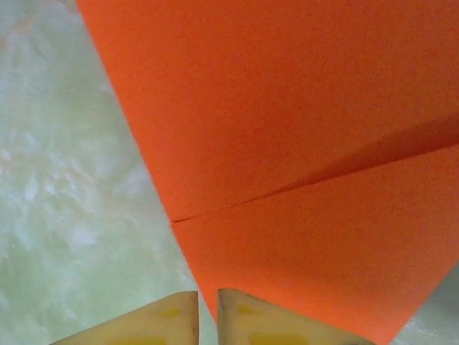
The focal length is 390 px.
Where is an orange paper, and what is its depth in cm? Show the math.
Position in the image: (352, 250)
Endpoints: (342, 177), (387, 342)
Span in the image = √((387 - 342)² + (342 - 177)²) = 171 px
Actual span ≈ 4.8 cm
Distance = focal length × actual span / span in the image = 390 × 4.8 / 171 = 10.9 cm
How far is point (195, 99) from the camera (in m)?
0.120
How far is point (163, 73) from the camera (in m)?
0.123
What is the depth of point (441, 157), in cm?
8.9
